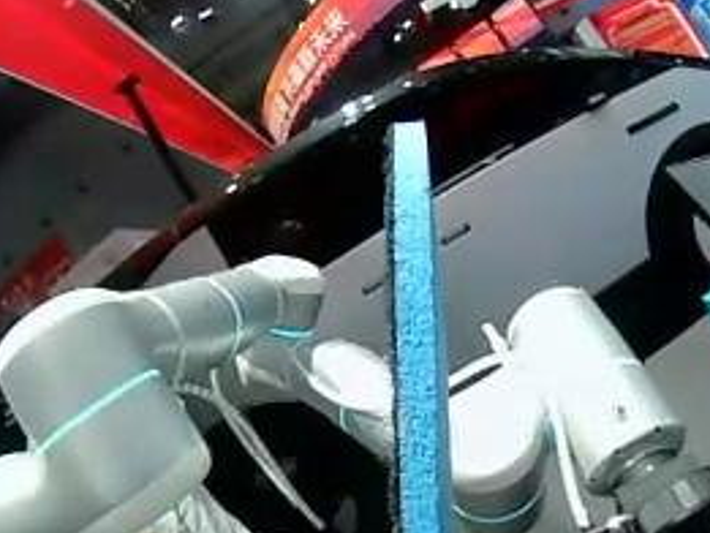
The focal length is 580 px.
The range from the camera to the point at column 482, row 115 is 265.1 cm.
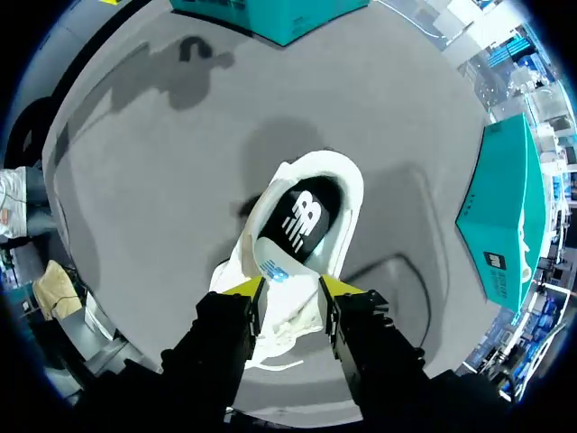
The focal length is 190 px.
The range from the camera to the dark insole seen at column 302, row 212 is 18.9 cm.
